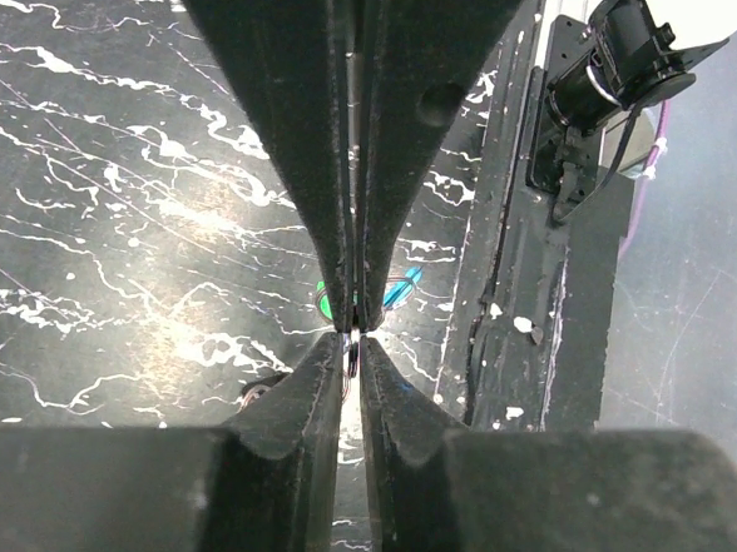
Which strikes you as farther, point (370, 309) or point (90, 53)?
point (90, 53)

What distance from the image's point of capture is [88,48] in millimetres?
380

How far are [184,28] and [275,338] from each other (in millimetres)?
269

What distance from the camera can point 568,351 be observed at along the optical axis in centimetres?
44.0

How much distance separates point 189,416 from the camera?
346mm

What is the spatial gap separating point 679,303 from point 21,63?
2.008 ft

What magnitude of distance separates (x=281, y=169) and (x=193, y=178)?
0.32 m

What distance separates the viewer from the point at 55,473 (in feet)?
0.10

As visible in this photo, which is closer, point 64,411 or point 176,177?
point 64,411

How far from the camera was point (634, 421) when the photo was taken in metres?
0.44

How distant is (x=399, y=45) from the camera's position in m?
0.07

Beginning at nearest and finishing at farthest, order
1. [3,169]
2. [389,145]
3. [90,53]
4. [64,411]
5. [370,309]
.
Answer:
[389,145] < [370,309] < [64,411] < [3,169] < [90,53]

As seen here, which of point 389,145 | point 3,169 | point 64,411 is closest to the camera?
point 389,145

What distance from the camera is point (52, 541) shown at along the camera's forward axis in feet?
0.09

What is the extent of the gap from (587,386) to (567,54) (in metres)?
0.33

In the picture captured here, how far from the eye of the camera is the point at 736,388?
1.586 ft

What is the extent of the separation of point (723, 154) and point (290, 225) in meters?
0.48

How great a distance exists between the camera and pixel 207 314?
36.3cm

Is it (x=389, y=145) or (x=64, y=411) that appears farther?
(x=64, y=411)

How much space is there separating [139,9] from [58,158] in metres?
0.14

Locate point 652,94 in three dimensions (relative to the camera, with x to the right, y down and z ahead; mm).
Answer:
(221, -141, 386)

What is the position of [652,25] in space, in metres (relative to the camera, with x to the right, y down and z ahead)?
(0.200, -0.177, 0.351)

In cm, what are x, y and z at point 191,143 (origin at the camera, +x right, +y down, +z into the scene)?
(-14.1, -10.5, 38.7)
